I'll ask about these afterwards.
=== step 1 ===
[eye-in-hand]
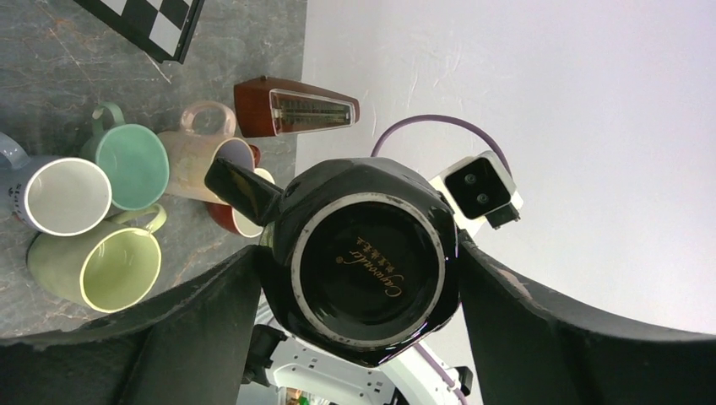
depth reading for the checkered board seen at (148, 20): 40.7 centimetres
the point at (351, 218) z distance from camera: 12.0 centimetres
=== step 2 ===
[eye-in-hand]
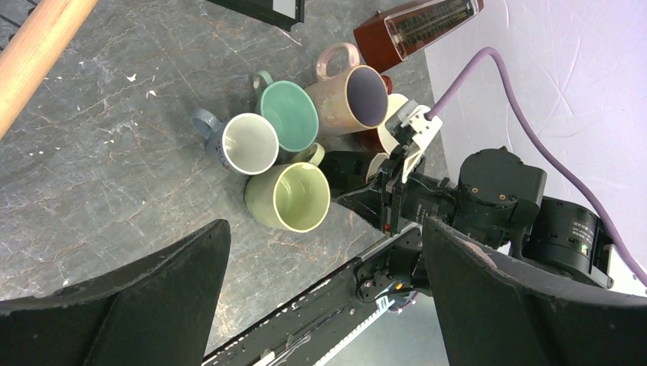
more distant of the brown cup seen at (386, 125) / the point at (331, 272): the point at (331, 272)
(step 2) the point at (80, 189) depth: 34.5 centimetres
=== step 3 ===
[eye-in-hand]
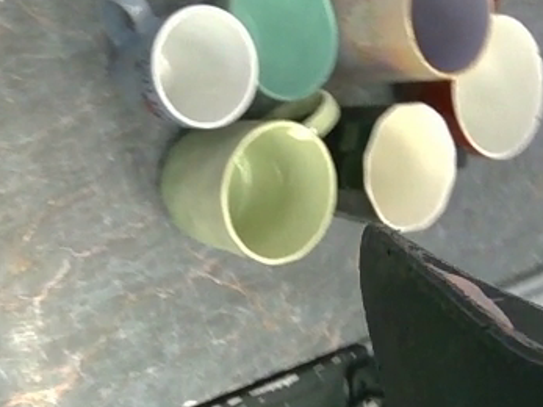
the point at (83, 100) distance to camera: 42.4 centimetres
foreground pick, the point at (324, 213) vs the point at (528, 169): the point at (324, 213)
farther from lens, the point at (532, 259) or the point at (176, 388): the point at (532, 259)
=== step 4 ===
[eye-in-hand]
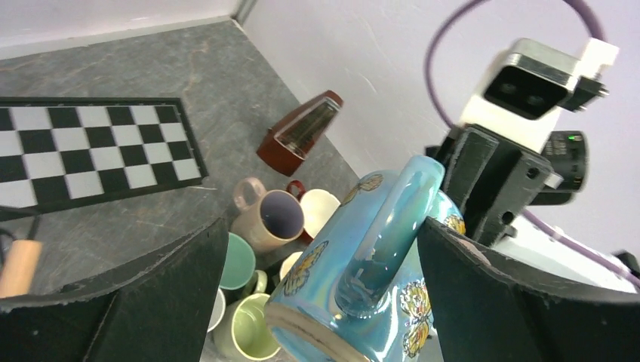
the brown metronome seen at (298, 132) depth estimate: 64.1 centimetres
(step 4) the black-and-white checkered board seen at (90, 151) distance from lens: 46.3 centimetres
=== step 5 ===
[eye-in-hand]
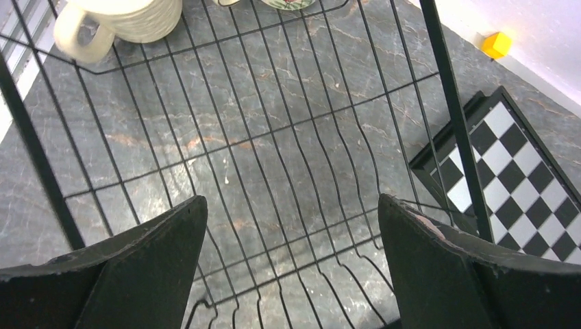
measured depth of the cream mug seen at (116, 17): 23.9 centimetres
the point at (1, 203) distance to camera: 31.7 centimetres
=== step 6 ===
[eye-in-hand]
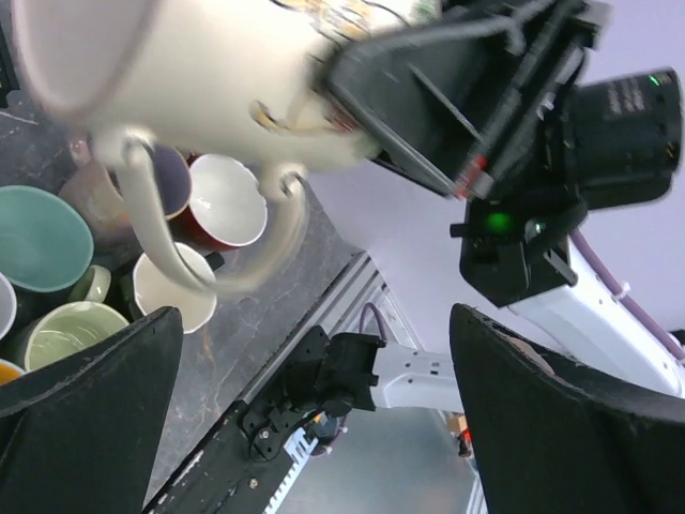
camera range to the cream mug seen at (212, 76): 11.5 centimetres
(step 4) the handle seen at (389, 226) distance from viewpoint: 13.2 centimetres
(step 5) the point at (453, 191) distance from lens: 38.3 centimetres
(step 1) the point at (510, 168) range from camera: 72.6 centimetres
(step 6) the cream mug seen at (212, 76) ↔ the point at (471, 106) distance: 11.1 centimetres
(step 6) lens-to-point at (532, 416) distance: 9.3 centimetres
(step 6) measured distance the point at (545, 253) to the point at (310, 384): 35.6 centimetres
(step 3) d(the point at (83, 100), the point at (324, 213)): 17.2 centimetres
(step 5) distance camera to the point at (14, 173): 31.8 centimetres
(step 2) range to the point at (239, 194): 45.7 centimetres
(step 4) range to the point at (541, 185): 20.8 centimetres
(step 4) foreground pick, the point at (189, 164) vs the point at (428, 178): the point at (428, 178)
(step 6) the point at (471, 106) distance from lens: 18.6 centimetres
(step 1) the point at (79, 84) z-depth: 38.6 centimetres
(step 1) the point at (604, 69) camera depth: 65.3 centimetres
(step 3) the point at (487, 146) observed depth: 55.8 centimetres
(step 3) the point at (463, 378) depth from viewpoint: 10.4 centimetres
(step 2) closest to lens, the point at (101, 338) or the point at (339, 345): the point at (101, 338)
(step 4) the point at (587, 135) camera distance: 60.2 centimetres
